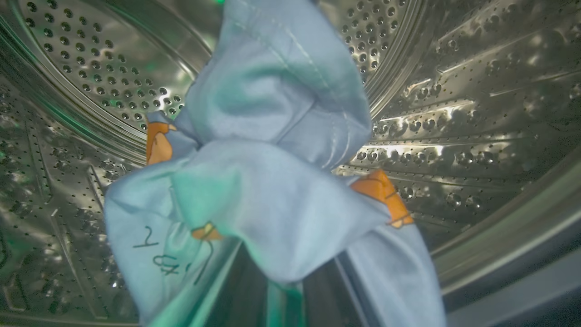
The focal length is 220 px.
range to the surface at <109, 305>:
19.2cm
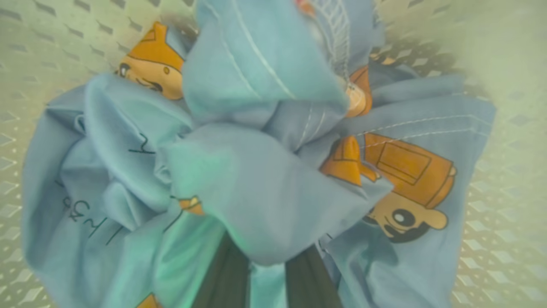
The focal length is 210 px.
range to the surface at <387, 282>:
9.4cm
